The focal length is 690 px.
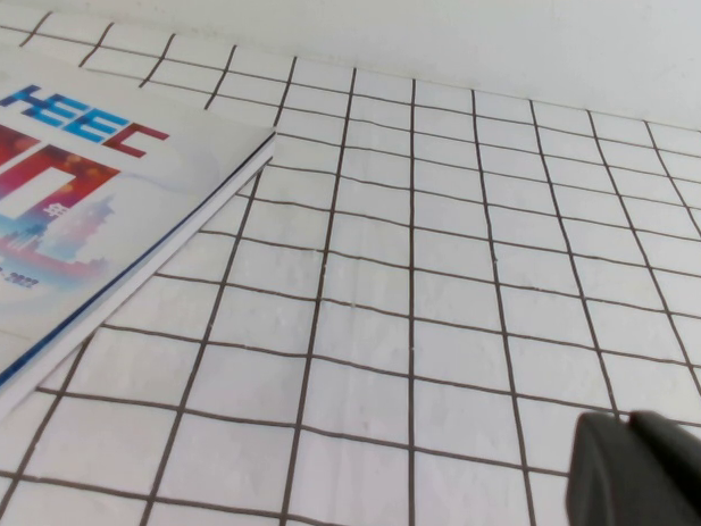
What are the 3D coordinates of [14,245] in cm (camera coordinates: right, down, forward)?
(-15.9, -0.8, 33.0)

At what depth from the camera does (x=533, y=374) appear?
349 millimetres

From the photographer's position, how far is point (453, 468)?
0.295m

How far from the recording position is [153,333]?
0.318m

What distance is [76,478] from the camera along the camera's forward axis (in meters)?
0.257

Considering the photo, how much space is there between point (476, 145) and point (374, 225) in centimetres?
14.7

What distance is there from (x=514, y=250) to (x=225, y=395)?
0.213 m

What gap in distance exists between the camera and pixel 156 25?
0.577 metres

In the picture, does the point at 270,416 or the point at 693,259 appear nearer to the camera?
the point at 270,416

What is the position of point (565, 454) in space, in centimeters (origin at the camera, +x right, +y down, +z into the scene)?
(9.8, 8.7, 31.4)

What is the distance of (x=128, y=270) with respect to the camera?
0.329 metres

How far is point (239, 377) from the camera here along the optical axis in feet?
1.010

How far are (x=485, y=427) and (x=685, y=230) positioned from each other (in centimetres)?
26.6

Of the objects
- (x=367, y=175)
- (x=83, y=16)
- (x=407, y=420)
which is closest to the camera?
(x=407, y=420)

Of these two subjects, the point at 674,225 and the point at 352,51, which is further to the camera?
the point at 352,51

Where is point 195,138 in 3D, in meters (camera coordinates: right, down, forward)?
(-0.098, -0.079, 0.438)

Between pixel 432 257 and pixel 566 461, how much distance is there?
142 mm

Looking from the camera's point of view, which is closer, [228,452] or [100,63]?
[228,452]

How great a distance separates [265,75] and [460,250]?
236mm

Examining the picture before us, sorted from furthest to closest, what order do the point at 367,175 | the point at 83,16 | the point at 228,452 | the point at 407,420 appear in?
1. the point at 83,16
2. the point at 367,175
3. the point at 407,420
4. the point at 228,452

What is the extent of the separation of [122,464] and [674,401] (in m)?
0.270

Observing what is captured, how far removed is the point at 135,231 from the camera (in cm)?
35.4

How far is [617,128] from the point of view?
0.595m
